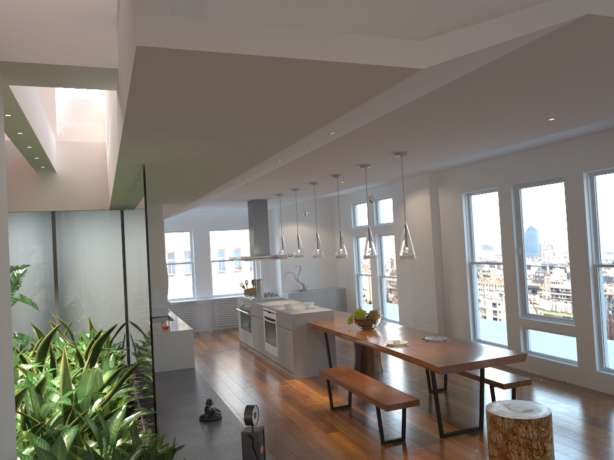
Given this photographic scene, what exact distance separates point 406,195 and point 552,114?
16.9 feet

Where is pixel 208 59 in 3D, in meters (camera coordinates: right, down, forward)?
(-0.28, -0.49, 1.51)

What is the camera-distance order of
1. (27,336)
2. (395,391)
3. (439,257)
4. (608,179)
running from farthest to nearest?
(439,257), (608,179), (27,336), (395,391)

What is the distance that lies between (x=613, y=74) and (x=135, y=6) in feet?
8.17

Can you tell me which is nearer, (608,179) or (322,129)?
(322,129)

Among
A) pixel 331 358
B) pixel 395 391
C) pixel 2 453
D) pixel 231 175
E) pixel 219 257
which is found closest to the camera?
pixel 2 453

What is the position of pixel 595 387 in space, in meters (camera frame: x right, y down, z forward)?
(3.08, 1.68, 5.67)

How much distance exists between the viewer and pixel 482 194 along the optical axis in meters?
7.39

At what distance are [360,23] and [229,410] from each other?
140 inches

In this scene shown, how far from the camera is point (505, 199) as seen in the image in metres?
6.81

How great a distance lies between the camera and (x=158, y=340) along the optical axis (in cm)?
601

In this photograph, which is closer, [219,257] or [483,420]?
[483,420]

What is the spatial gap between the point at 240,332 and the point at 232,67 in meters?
8.26

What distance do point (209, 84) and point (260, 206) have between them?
7326mm

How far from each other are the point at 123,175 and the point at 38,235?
3211mm

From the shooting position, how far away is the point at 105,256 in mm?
6472

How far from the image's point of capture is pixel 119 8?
2.16 m

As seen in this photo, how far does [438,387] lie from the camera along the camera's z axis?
608 cm

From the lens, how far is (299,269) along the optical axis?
11.5m

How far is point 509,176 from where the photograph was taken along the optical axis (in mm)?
6739

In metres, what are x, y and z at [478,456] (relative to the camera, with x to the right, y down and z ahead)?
(1.34, 1.77, 4.14)

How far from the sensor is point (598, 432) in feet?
14.7

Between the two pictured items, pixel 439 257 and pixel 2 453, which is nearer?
pixel 2 453
